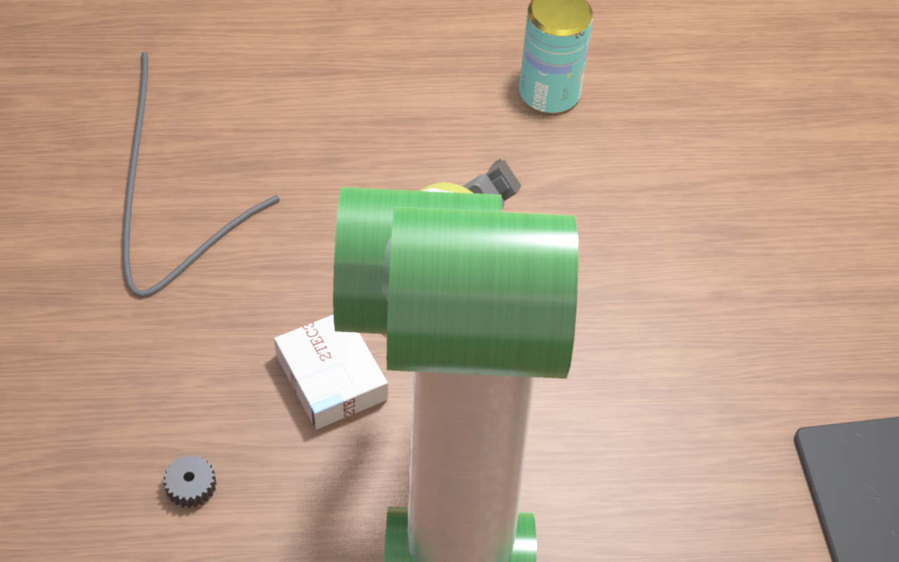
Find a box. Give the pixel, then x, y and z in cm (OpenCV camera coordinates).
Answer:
(330, 371), at (-10.7, 8.2, 134.2)

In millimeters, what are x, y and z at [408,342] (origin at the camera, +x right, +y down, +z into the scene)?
(-23, 34, 833)

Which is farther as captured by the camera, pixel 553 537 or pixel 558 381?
pixel 558 381

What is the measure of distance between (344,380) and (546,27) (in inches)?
16.38

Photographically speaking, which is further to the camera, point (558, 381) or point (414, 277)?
point (558, 381)

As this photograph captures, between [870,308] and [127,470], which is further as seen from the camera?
[870,308]

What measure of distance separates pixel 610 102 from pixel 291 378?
482mm

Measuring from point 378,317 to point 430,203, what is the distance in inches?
3.18

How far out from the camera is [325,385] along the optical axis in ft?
4.376

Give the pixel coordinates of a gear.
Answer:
(192, 488)

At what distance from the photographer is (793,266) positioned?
4.821 feet

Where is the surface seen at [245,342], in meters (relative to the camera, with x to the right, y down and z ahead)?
(-0.191, 0.058, 1.393)

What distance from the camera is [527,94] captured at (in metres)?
1.565

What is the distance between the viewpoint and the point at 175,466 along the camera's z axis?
1296 mm

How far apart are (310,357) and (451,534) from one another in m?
0.414

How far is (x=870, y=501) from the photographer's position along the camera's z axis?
1.306 meters

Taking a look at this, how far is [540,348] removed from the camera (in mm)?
834

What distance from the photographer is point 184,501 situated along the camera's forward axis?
1.286 metres

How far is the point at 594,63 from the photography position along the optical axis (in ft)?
5.320
